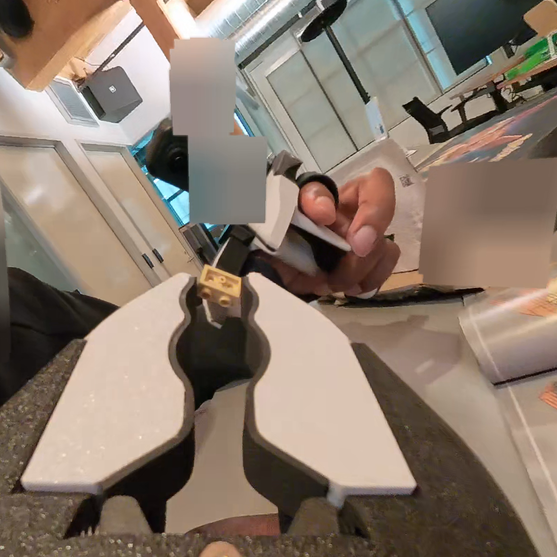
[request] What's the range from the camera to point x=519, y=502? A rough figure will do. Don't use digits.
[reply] Seventeen centimetres
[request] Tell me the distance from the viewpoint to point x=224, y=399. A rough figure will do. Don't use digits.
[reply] Forty-two centimetres
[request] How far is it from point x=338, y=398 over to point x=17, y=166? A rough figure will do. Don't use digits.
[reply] Three hundred thirty-one centimetres
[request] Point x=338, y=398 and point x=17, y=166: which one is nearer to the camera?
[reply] Point x=338, y=398
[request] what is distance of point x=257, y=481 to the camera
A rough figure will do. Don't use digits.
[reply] Seven centimetres
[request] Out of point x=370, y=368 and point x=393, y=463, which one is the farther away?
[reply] Point x=370, y=368
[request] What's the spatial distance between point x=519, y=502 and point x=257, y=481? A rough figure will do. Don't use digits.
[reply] Fifteen centimetres
